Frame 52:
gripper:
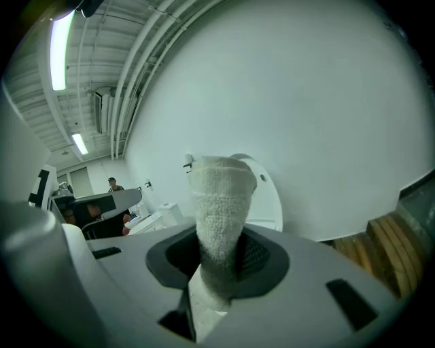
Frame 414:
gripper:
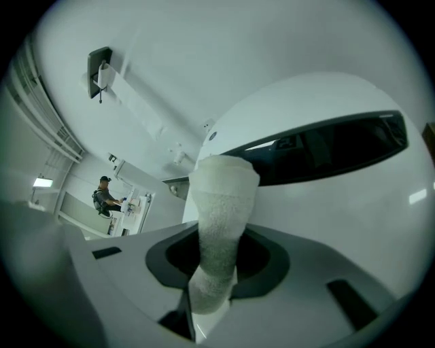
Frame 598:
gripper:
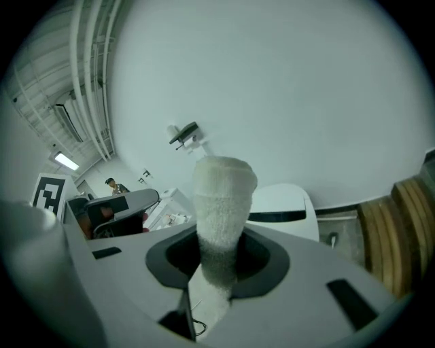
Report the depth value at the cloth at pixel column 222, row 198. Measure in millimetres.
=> 69
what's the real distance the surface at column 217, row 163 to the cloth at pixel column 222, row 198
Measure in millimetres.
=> 26
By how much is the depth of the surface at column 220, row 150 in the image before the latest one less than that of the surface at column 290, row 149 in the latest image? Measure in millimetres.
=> 318
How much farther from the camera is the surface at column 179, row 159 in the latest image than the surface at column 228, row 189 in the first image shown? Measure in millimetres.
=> 963
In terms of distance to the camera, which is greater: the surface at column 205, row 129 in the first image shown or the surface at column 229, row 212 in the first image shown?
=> surface at column 205, row 129 in the first image shown
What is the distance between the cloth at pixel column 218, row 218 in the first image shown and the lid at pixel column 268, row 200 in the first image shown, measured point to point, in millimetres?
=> 609
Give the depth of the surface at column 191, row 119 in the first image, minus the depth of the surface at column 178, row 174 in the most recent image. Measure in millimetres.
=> -330
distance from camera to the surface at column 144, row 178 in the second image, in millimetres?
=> 665
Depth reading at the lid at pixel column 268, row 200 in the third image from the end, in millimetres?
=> 577
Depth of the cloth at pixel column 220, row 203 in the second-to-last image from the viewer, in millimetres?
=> 72
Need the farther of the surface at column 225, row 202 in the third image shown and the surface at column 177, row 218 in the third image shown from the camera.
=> surface at column 177, row 218 in the third image shown
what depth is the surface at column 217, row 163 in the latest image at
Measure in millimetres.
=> 77
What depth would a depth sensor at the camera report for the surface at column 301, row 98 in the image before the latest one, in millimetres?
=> 97
